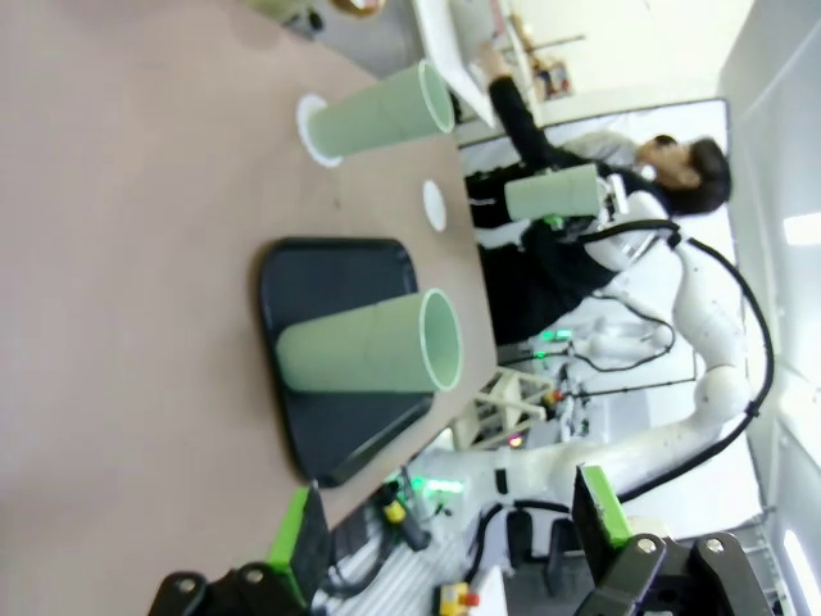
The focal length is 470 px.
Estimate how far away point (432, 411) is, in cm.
73.9
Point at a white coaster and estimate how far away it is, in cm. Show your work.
Location: (431, 195)
Opposite edges: (428, 181), (441, 231)
Size in pixels = √((441 − 428)² + (231 − 181)²) = 52 px
True size ≈ 9.9 cm
Depth = focal length × true size / size in pixels = 470 × 9.9 / 52 = 89.5 cm
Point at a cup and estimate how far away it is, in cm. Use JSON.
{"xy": [400, 343], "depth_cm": 36.3}
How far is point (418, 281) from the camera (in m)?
0.760
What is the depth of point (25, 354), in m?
0.216
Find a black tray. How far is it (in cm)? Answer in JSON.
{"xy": [312, 279], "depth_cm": 50.4}
